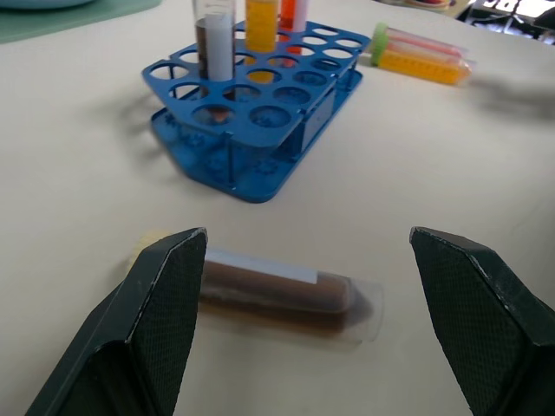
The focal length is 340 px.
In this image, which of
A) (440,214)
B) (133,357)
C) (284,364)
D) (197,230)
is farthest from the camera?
(440,214)

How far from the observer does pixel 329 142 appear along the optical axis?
0.963ft

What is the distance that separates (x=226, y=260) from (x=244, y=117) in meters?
0.106

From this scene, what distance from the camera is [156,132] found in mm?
277

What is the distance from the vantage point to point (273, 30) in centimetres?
29.8

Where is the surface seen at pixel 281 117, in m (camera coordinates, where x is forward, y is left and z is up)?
(0.235, -0.002, 0.064)

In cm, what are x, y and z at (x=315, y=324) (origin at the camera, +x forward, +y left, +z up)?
(16.8, -1.8, -5.7)

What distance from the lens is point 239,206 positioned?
0.229 metres

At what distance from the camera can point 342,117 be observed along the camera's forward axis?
325 mm

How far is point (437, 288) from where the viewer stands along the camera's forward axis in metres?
0.088

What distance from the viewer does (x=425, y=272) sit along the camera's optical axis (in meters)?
0.095

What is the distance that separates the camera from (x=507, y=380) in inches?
2.43

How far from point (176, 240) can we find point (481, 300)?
70 mm

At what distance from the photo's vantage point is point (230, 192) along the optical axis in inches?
9.21

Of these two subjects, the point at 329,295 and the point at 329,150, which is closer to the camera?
the point at 329,295

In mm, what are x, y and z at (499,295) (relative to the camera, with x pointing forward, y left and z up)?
(64, -42, -16)

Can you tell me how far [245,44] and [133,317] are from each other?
0.978 feet

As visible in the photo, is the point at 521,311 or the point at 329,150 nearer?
the point at 521,311

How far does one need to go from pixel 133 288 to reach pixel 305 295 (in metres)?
0.105

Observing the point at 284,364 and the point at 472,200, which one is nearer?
the point at 284,364

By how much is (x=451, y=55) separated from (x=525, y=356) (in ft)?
1.422

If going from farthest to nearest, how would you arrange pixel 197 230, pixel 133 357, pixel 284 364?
pixel 284 364 → pixel 197 230 → pixel 133 357

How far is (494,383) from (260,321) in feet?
0.376
